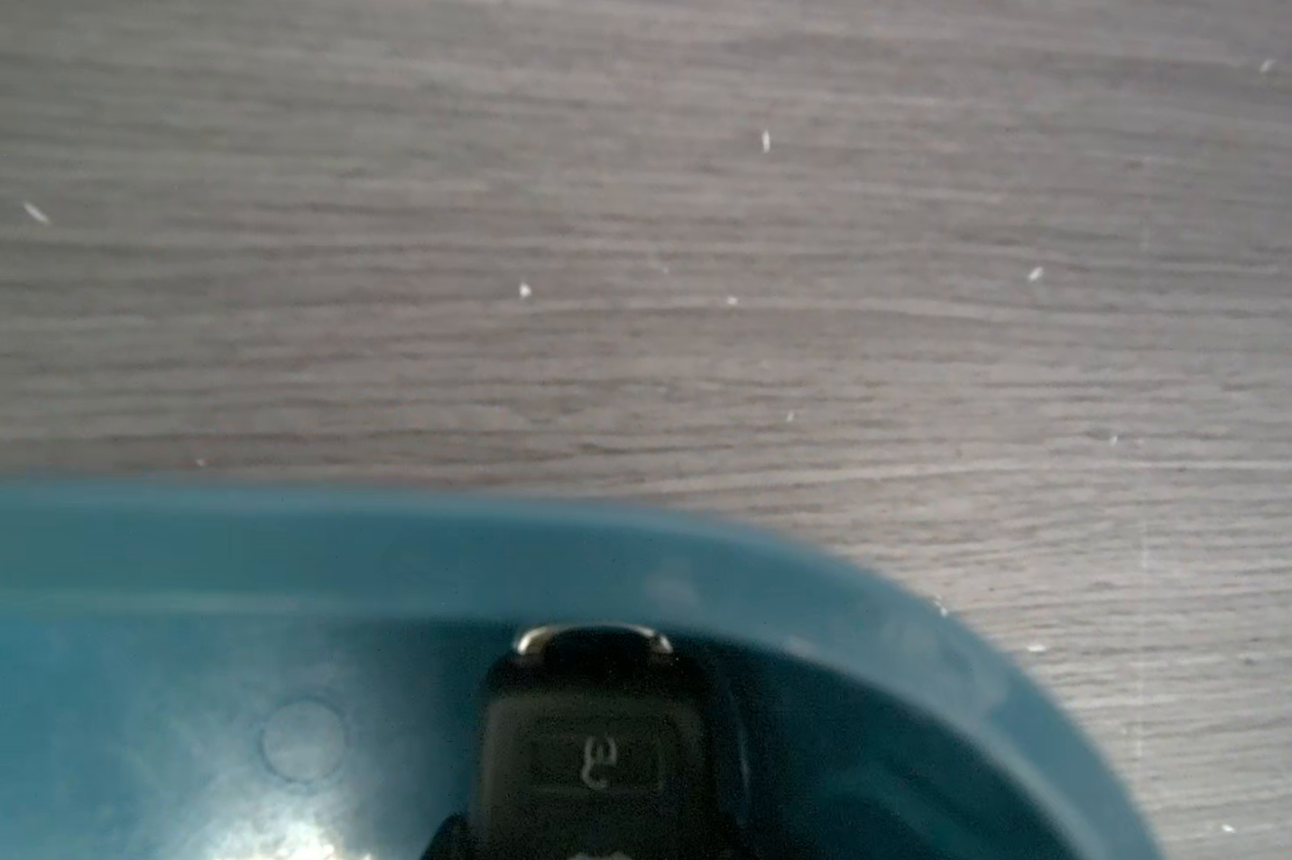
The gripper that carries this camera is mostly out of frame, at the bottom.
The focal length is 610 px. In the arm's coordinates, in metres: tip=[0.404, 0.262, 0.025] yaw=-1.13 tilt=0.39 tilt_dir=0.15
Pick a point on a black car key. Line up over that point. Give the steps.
Black car key: at (593, 766)
Going straight down, the gripper lands at: (612, 843)
Gap right in the picture ≈ -0.005 m
Gap up in the picture ≈ 0.020 m
Picture right, in the arm's axes = (cos(yaw), sin(yaw)) = (cos(-1.13), sin(-1.13)) = (0.427, -0.904)
Picture up, in the arm's axes = (-sin(yaw), cos(yaw)) = (0.904, 0.427)
Move = gap right × picture right + gap up × picture up = -0.005 × (0.427, -0.904) + 0.020 × (0.904, 0.427) = (0.016, 0.013) m
New position = tip + move = (0.404, 0.262) + (0.016, 0.013) = (0.420, 0.275) m
Length of the move = √(0.016² + 0.013²) = 0.021 m
Lined up before the move (within 0.02 m)? 0.021 ≥ 0.02, so no
